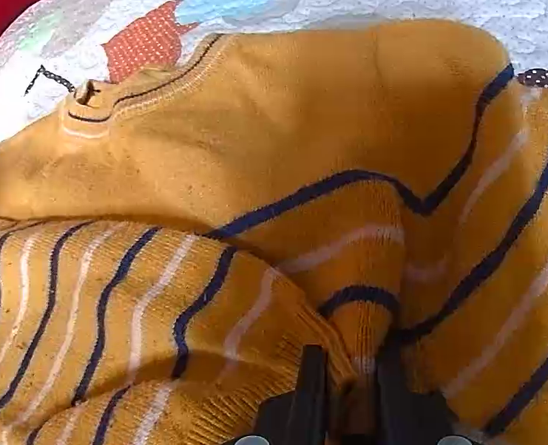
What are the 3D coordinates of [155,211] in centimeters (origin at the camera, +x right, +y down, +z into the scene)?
(-5.3, -0.5, 20.0)

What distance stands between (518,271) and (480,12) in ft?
0.59

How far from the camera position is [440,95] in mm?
165

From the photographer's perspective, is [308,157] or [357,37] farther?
[357,37]

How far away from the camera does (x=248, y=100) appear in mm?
210

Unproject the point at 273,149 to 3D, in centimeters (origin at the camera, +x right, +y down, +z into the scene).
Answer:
(-0.1, -2.9, 18.0)

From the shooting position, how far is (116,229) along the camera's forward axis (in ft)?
0.60

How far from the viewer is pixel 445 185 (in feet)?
0.49

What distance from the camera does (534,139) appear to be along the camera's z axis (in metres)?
0.15

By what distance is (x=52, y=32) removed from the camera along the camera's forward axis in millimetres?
427

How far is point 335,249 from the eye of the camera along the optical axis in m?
0.14

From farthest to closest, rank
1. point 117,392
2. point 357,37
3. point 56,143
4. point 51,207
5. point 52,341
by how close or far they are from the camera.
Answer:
point 56,143
point 51,207
point 357,37
point 52,341
point 117,392

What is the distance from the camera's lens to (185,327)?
0.15m

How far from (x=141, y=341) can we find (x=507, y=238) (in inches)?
5.16

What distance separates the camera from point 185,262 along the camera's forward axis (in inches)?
6.20

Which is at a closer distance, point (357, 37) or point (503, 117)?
point (503, 117)

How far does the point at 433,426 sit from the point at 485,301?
6.4cm

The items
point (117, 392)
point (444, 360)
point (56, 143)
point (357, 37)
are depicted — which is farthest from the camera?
point (56, 143)

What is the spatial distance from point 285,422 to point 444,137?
0.12m

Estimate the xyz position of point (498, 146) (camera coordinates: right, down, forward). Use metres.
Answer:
(0.080, -0.028, 0.148)

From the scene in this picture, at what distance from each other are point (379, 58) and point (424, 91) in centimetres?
3.3

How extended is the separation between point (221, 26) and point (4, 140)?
0.19 meters

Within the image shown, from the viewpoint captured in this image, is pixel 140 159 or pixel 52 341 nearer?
pixel 52 341
